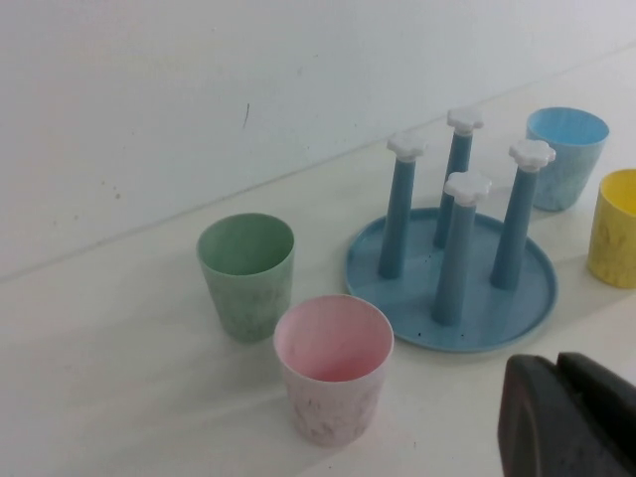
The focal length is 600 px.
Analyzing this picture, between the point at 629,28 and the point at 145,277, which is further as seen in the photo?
the point at 629,28

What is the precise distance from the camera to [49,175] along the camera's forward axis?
0.545 metres

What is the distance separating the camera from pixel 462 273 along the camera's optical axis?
47.9 centimetres

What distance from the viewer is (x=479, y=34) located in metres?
0.758

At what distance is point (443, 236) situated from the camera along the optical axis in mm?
585

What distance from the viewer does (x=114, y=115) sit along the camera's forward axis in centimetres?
54.8

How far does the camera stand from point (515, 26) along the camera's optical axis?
787 millimetres

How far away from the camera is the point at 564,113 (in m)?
0.623

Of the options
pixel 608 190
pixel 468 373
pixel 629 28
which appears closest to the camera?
pixel 468 373

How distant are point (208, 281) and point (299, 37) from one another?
0.949 ft

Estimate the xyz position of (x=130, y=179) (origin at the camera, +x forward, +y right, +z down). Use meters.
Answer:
(0.594, -0.181, -0.066)

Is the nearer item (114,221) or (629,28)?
(114,221)

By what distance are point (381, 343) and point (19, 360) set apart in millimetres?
303

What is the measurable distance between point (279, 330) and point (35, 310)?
266 mm

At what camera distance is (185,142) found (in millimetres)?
605

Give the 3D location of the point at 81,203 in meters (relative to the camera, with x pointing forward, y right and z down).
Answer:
(0.579, -0.222, -0.042)

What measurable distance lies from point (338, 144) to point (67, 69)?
1.069ft

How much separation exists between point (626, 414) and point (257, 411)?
38.9 centimetres

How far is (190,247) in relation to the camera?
0.605m

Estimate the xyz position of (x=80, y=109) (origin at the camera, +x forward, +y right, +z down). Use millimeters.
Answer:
(528, -204, -120)

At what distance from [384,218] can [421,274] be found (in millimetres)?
85

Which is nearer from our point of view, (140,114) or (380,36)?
(140,114)

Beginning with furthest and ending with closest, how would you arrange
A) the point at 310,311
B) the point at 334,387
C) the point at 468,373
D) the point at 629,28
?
the point at 629,28
the point at 468,373
the point at 310,311
the point at 334,387
